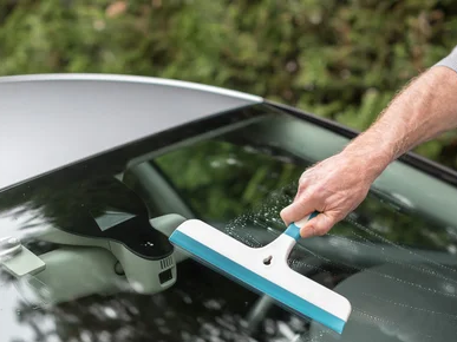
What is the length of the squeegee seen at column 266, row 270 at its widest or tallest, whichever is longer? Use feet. approx. 0.7 feet
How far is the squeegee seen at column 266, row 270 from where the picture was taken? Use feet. approx. 4.1 feet
